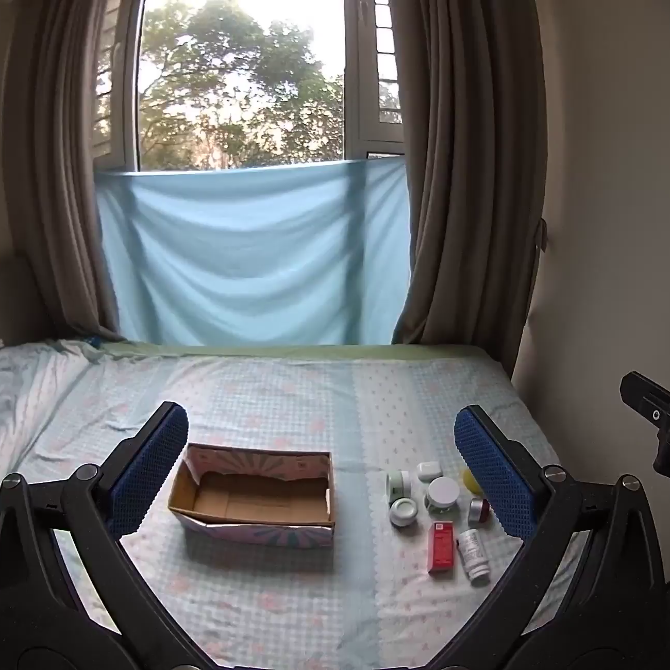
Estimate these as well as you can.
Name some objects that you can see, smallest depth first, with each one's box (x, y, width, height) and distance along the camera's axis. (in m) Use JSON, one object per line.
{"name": "white pill bottle", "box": [456, 529, 34, 53], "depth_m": 0.427}
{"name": "red box", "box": [428, 522, 27, 51], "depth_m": 0.443}
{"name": "small metal tin", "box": [468, 497, 22, 29], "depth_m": 0.518}
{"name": "open cardboard box", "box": [169, 443, 165, 105], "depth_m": 0.590}
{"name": "small white box", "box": [417, 461, 26, 22], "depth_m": 0.641}
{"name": "grey curtain", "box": [391, 0, 155, 375], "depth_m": 0.666}
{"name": "blue cloth", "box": [96, 157, 314, 189], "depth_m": 1.174}

